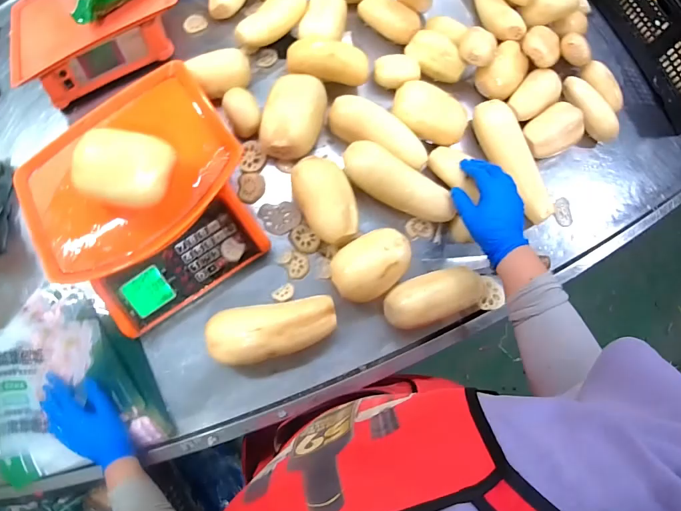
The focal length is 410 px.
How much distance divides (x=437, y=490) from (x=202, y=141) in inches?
17.02

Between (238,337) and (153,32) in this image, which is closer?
(238,337)

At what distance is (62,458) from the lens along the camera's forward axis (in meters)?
0.439

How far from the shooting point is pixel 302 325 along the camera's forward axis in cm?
49.3

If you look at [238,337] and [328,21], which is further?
[328,21]

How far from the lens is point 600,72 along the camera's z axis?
0.596 m

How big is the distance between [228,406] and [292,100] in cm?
42.7

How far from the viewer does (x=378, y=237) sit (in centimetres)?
53.3

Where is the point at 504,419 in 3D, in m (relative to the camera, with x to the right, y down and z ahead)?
(0.107, 0.104, 0.234)

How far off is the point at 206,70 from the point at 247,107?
8.5 centimetres

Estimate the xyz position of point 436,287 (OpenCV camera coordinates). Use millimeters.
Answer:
(124, 40, 517)

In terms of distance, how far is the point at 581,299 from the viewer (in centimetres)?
139.6

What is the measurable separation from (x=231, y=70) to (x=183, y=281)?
30.9 centimetres

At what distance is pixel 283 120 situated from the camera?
1.758ft

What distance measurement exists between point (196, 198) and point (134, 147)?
100 mm

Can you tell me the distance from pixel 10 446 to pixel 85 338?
23.1 cm

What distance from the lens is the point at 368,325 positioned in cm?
55.7

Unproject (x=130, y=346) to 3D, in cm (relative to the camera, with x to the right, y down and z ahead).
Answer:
(-28.2, 12.3, 49.3)

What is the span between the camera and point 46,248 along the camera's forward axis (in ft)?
1.363

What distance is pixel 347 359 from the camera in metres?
0.550
